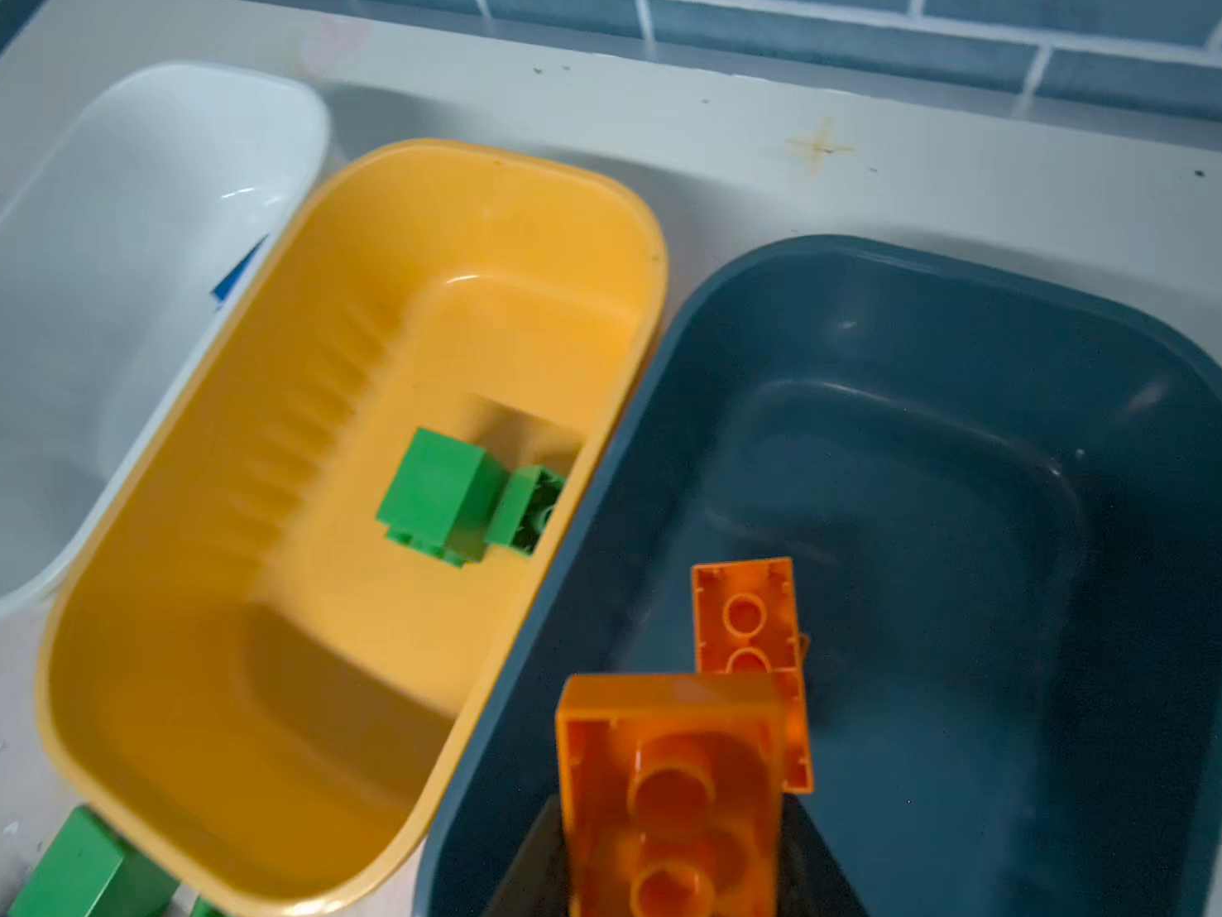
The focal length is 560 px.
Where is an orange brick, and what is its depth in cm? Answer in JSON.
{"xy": [627, 723], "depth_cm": 6.9}
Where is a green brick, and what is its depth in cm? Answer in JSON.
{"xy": [92, 903], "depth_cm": 19.8}
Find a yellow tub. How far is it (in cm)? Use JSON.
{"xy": [274, 661], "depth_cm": 24.1}
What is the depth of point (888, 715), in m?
0.191
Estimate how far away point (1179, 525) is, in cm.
15.7
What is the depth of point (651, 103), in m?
0.303
